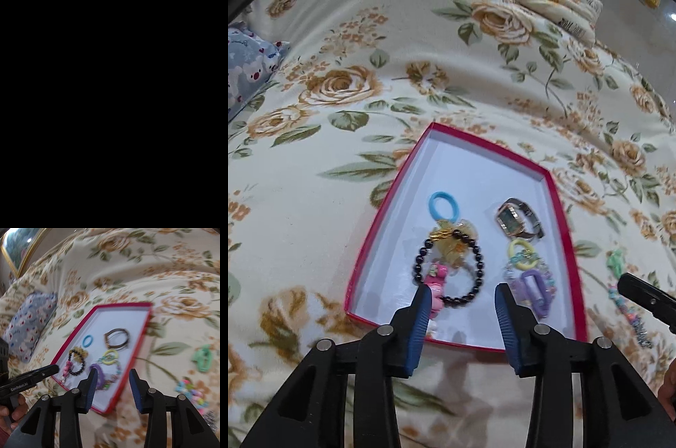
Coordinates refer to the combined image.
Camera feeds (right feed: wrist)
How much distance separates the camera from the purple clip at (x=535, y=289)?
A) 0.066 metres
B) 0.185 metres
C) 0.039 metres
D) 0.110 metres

B)

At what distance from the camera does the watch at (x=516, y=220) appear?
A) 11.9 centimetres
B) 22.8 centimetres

B)

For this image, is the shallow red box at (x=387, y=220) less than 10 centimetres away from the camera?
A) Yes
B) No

B)

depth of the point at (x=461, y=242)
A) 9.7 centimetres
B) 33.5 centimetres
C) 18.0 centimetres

C)

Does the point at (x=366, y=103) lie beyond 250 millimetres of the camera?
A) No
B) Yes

B)

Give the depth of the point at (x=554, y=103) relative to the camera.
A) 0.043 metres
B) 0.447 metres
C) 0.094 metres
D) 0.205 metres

B)

